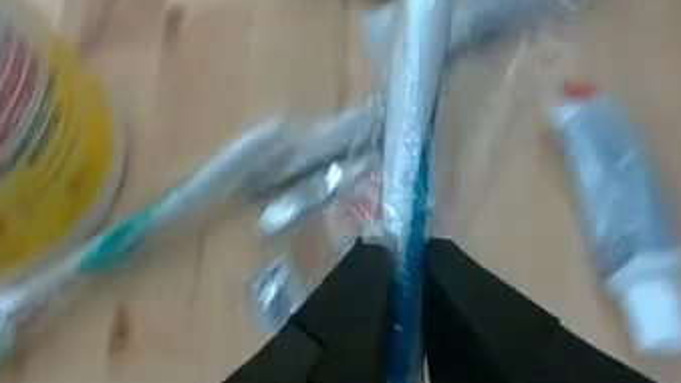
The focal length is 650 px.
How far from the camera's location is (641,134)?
0.794 feet

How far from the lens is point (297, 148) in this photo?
261mm

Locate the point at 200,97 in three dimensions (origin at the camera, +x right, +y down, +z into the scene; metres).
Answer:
(-0.061, -0.041, 0.284)

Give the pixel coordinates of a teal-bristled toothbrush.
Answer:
(77, 279)

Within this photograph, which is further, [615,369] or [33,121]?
[33,121]

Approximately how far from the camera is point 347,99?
0.270 m

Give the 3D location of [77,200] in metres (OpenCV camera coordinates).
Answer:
(-0.098, 0.003, 0.244)

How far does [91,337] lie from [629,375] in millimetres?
223

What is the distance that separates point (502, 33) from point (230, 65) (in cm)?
11.9

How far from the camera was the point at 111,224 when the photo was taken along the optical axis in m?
0.264

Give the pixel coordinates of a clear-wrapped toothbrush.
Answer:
[414, 47]

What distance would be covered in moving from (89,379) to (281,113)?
125mm

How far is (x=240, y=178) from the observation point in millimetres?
264

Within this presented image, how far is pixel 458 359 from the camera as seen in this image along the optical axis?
83mm

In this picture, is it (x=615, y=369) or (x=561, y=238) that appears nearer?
(x=615, y=369)

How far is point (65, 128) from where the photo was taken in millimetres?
227

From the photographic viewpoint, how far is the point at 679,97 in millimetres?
245

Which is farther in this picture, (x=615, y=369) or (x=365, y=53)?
(x=365, y=53)

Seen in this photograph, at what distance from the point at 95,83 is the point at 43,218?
60 millimetres
